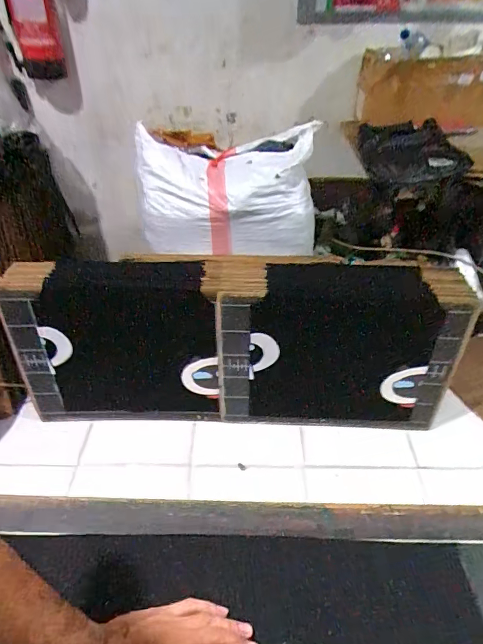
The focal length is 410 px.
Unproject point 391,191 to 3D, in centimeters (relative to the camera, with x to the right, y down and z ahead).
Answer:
(62.7, -54.5, 172.6)

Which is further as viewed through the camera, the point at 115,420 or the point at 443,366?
the point at 115,420

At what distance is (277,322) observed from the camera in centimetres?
135.5

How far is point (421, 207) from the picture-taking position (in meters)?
1.609

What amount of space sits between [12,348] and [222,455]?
33.35 inches

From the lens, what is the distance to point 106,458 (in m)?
1.557

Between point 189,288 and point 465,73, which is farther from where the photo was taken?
point 465,73

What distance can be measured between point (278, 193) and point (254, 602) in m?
1.123

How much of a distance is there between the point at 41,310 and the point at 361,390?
1170 millimetres

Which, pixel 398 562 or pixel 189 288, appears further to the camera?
pixel 189 288

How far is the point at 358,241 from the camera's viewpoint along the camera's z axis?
190.7 cm

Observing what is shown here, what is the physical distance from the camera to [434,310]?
1307mm

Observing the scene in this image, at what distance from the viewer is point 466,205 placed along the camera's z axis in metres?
1.521

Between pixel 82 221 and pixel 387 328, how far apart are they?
79.22 inches

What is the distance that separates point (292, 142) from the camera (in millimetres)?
1404

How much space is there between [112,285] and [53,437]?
2.498ft

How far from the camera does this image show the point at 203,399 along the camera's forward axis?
1.568m

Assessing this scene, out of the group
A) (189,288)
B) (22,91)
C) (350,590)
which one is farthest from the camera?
(22,91)

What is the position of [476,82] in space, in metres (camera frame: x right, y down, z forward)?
(0.892, -0.907, 1.561)

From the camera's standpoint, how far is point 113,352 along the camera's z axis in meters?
1.477

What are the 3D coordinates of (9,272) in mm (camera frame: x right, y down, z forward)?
(-762, -161, 1349)

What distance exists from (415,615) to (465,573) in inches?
3.21

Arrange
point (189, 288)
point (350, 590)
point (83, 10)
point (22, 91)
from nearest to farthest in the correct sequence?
point (350, 590), point (189, 288), point (83, 10), point (22, 91)
